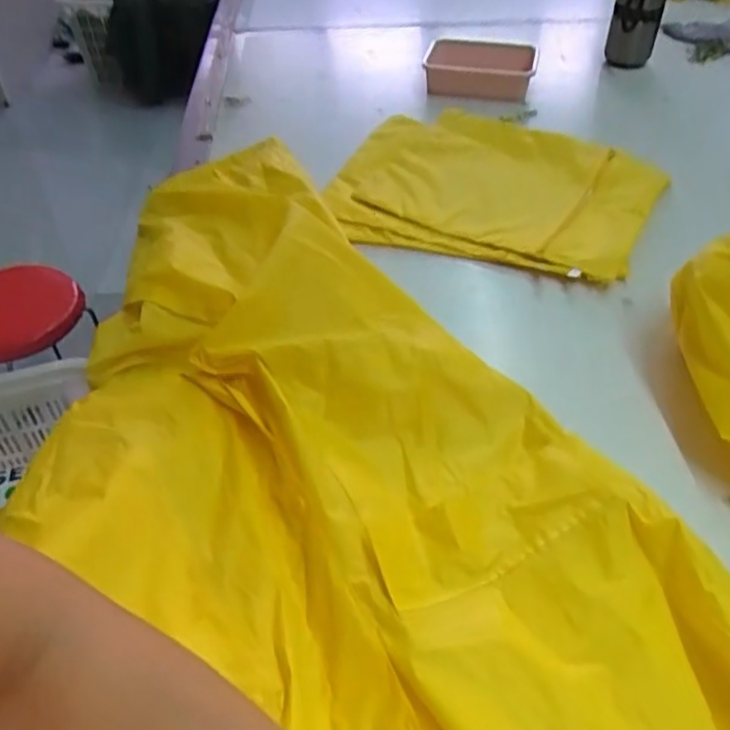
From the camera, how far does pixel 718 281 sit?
21.76 inches

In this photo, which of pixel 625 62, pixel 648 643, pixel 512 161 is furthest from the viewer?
pixel 625 62

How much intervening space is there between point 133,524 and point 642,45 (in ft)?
3.57

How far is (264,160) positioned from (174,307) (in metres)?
0.27

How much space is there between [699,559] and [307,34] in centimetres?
116.1

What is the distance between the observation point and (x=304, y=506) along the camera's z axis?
0.48 meters

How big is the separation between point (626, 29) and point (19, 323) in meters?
1.21

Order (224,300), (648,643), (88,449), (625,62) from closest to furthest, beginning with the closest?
(648,643) → (88,449) → (224,300) → (625,62)

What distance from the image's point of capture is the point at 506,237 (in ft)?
2.48

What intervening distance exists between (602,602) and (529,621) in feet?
0.17

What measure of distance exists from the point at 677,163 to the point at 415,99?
48.2 cm

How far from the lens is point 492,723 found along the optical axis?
15.07 inches

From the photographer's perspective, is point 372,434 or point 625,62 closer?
point 372,434

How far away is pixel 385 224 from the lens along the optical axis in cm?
77.1

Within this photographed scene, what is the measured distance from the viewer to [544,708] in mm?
389

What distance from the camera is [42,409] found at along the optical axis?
4.062 ft

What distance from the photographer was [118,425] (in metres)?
0.55

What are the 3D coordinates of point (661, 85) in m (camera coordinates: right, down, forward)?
(0.502, -0.473, 1.118)

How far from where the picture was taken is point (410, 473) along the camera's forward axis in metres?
0.52

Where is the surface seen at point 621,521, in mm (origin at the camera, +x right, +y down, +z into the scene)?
(184, 112, 474)

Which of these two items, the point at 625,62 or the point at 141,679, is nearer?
the point at 141,679

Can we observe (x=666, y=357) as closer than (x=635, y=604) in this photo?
No

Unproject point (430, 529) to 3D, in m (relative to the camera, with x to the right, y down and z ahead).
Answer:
(0.048, 0.121, 0.485)
